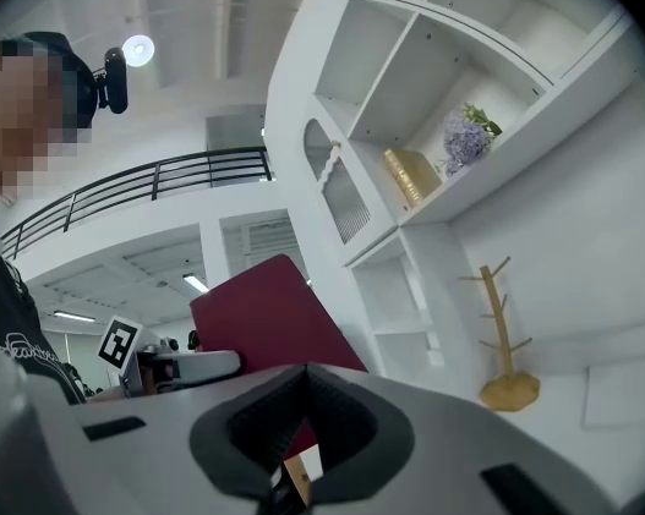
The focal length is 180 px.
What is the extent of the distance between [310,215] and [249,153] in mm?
1891

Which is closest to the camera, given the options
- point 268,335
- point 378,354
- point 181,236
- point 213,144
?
point 268,335

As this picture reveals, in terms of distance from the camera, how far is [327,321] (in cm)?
20.1

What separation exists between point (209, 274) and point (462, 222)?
5.867 feet

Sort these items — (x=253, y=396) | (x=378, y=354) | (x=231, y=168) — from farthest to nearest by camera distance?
1. (x=231, y=168)
2. (x=378, y=354)
3. (x=253, y=396)

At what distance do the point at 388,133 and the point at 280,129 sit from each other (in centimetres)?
164.5

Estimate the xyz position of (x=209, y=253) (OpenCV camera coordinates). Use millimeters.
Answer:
(-1070, -51, 1585)

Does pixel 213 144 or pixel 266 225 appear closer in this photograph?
pixel 266 225

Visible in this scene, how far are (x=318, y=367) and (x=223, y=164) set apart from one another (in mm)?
3028

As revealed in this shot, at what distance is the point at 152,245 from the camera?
1664mm

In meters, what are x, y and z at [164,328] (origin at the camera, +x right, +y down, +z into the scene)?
(-4.886, 2.124, 4.315)

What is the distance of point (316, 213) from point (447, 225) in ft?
3.280

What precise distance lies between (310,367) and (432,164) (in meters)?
0.676

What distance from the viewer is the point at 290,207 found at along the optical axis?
194.3 centimetres

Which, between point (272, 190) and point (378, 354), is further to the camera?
point (272, 190)

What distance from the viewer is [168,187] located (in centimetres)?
193.0

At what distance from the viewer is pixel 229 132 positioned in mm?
3183

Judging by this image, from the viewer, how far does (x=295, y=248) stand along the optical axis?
341.8 cm

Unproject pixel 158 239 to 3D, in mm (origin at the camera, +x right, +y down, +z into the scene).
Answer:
(-1795, -244, 1609)

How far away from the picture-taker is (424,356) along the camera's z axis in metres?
0.627

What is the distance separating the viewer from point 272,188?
212.3 cm

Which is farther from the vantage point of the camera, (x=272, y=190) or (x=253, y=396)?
(x=272, y=190)

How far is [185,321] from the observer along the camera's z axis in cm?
465.4
